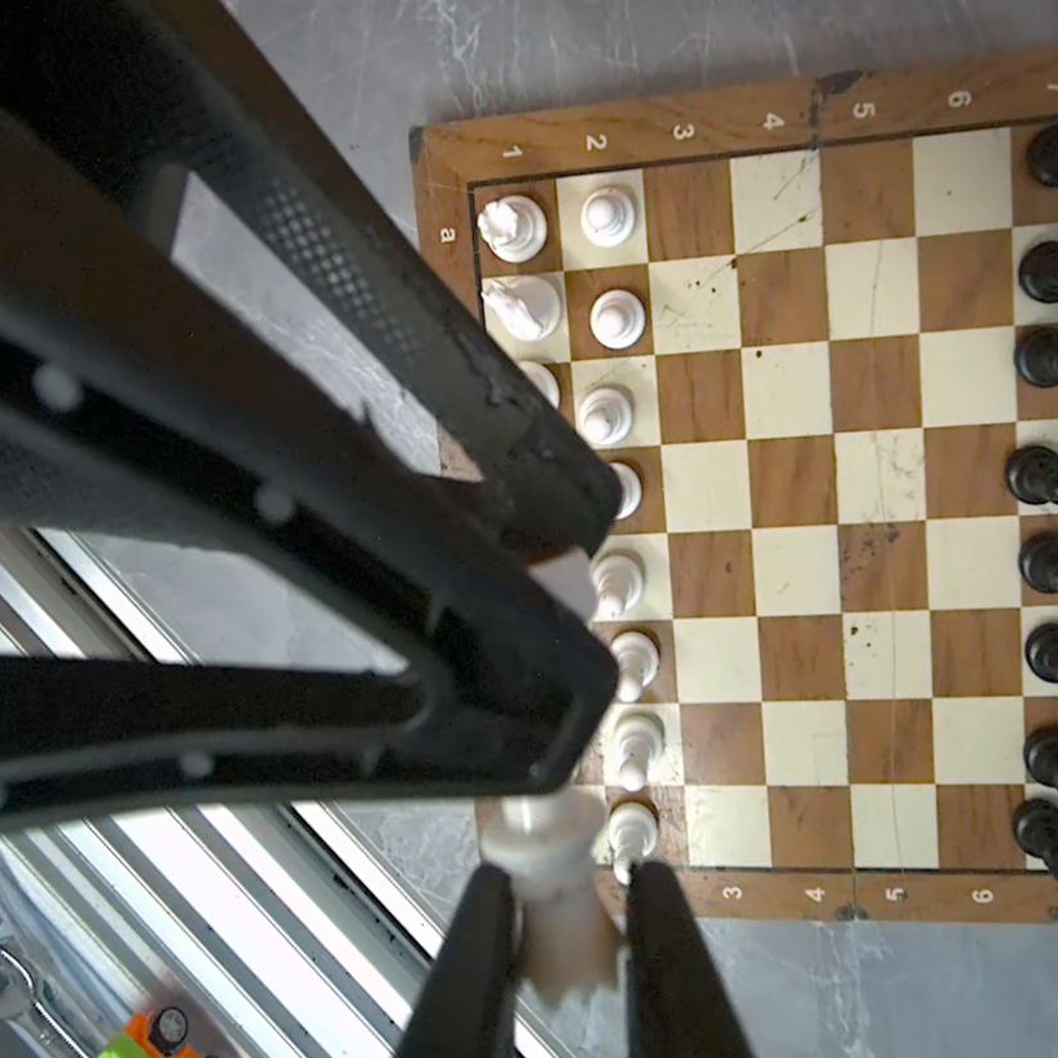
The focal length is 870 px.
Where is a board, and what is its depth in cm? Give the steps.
Location: (844, 209)
Endpoints: (850, 72), (854, 917)
Span in pixels = sqrt((854 - 850)^2 + (917 - 72)^2) = 845 px
True span: about 23.8 cm
Depth = focal length * true span / span in pixels = 870 * 23.8 / 845 = 24.5 cm
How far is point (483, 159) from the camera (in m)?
0.261
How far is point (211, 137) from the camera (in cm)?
8.8
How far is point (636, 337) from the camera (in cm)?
25.6
